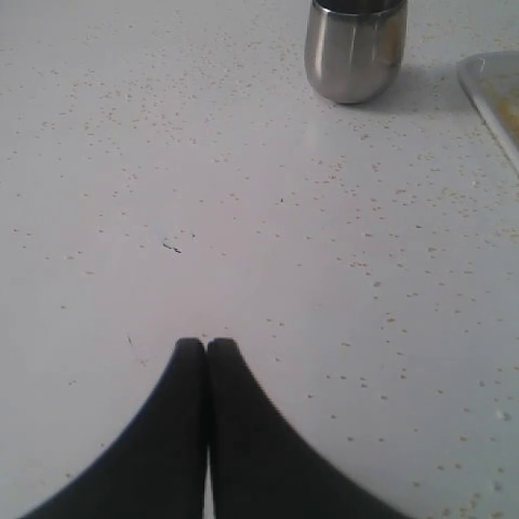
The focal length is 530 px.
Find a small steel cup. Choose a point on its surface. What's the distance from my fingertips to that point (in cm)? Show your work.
Where the fingertips would meet: pixel (204, 377), depth ~ 12.0 cm
Small steel cup: pixel (356, 37), depth ~ 37.8 cm
Ahead = object depth - fingertip depth = 37.8 - 12.0 = 25.8 cm
Right of the fingertips ~ 11.1 cm
Down from the fingertips ~ -17.2 cm
Total distance = sqrt(ahead**2 + right**2 + down**2) = sqrt(25.8**2 + 11.1**2 + (-17.2)**2) = 32.9 cm
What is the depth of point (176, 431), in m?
0.079
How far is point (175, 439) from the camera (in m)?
0.077
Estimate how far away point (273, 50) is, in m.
0.503
